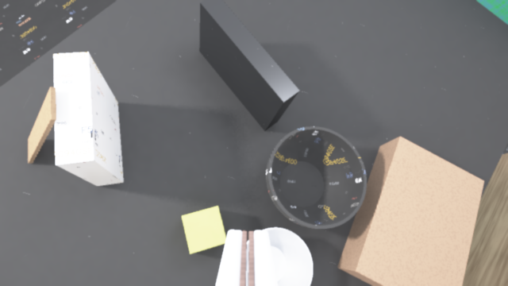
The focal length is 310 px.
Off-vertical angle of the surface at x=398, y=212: 90 degrees
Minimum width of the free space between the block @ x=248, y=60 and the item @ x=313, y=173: 3.6 centimetres
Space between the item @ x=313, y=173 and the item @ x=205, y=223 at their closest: 7.9 centimetres
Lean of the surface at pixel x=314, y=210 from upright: 40 degrees
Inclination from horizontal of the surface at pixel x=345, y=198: 68 degrees
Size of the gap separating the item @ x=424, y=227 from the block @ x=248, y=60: 19.7 centimetres
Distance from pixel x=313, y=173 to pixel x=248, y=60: 23.0 centimetres
